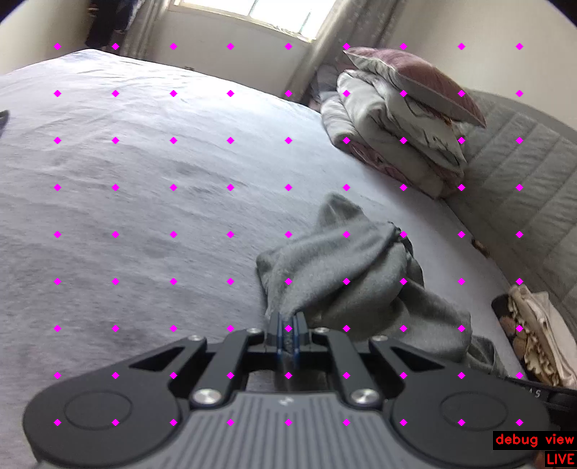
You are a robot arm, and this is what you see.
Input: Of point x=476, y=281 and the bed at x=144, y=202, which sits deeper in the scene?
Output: point x=476, y=281
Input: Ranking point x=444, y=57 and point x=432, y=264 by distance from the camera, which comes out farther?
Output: point x=444, y=57
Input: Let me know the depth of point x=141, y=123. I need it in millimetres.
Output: 430
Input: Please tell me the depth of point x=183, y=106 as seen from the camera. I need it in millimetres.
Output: 598
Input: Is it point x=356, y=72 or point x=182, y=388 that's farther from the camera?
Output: point x=356, y=72
